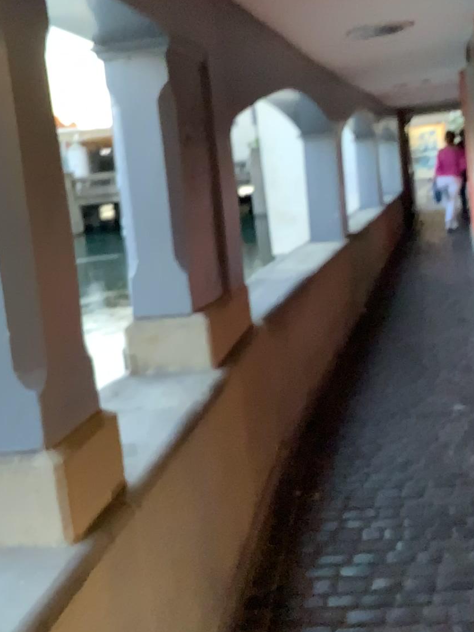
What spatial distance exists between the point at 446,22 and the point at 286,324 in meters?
1.80

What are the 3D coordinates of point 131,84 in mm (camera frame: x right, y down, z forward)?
(-342, -752, 2920)

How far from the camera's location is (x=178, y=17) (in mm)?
2966

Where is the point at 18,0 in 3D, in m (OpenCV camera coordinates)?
(-0.42, -0.60, 1.71)

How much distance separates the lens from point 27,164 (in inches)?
67.3

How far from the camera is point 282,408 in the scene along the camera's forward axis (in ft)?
13.9

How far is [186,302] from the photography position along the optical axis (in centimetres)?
321

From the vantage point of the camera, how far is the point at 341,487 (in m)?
3.78

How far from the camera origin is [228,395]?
3.14m

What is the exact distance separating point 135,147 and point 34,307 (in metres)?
1.34

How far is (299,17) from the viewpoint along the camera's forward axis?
14.4 ft

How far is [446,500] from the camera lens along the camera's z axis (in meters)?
3.49

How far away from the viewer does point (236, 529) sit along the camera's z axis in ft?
10.0

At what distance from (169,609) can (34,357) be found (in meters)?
0.79

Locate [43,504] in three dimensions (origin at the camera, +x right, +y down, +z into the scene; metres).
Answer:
(-0.37, 0.36, 1.76)
